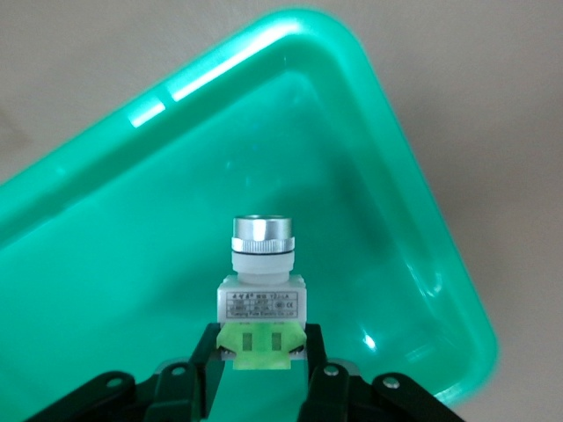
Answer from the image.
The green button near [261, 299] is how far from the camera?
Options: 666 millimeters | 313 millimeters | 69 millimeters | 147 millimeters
147 millimeters
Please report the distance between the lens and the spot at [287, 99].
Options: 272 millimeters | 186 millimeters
186 millimeters
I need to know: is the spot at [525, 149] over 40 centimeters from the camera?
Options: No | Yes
No
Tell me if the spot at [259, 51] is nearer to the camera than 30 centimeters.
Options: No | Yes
Yes
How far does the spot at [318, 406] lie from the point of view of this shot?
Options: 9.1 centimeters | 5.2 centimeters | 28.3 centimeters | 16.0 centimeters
9.1 centimeters
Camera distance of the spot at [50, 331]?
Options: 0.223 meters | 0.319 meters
0.223 meters
